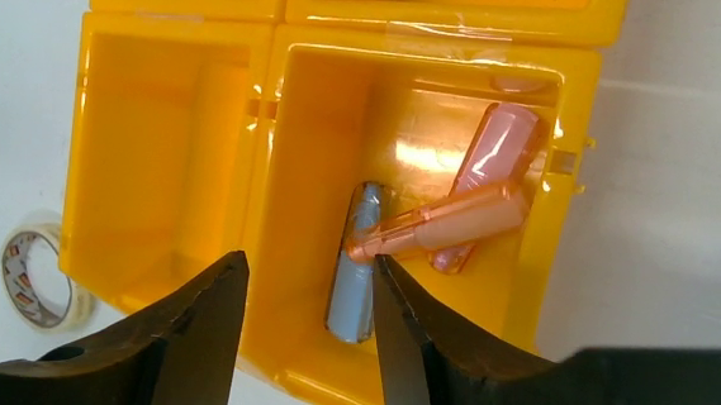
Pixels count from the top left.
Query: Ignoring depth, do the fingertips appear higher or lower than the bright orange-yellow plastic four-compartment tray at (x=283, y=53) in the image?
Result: lower
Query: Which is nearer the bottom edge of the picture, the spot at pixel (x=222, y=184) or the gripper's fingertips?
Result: the gripper's fingertips
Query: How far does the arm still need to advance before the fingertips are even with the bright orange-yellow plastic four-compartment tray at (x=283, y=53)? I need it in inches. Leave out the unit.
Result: 3.6
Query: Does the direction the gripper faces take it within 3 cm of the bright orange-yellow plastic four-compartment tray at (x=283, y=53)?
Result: yes
